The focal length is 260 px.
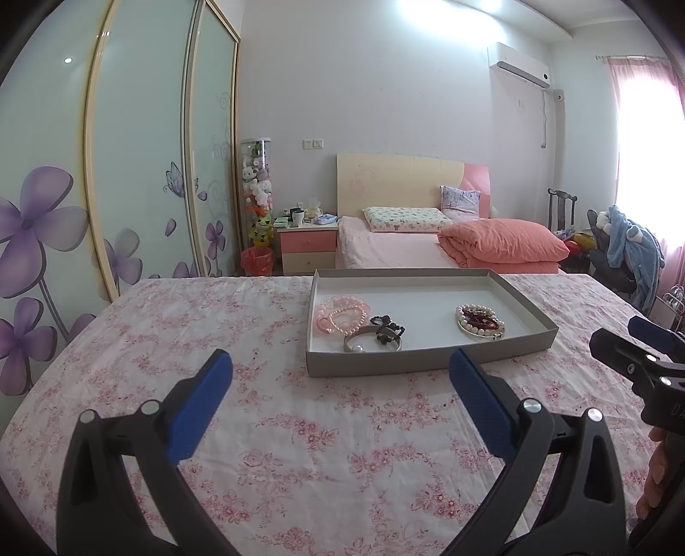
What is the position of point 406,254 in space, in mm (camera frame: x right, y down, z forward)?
(367, -140, 1462)

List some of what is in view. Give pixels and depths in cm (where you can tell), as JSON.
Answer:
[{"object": "folded salmon quilt", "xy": [503, 244], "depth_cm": 113.7}, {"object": "dark beaded bracelet", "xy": [388, 327]}, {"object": "wall air conditioner", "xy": [520, 64]}, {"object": "white pearl bracelet", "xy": [480, 319]}, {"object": "pink bedside cabinet", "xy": [306, 248], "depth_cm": 202.5}]

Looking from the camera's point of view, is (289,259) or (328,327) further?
(289,259)

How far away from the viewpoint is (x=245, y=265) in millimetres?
1932

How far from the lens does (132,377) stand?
0.222 meters

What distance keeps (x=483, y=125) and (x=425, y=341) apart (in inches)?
104.73

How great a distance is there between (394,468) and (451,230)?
1.506 meters

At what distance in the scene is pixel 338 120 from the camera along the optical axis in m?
1.950

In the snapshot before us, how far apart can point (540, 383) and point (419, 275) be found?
271 millimetres

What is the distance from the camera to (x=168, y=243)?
3.688 ft

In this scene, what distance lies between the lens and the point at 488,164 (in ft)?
7.123

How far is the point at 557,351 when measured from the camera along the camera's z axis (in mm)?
264

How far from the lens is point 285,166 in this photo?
6.823 feet

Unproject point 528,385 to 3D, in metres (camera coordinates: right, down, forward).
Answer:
(0.210, 0.120, 0.224)

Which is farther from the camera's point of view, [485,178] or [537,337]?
[485,178]

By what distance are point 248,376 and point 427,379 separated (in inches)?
7.42

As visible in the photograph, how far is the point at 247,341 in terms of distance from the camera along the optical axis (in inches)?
12.15

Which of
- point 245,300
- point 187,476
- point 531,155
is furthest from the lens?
point 531,155
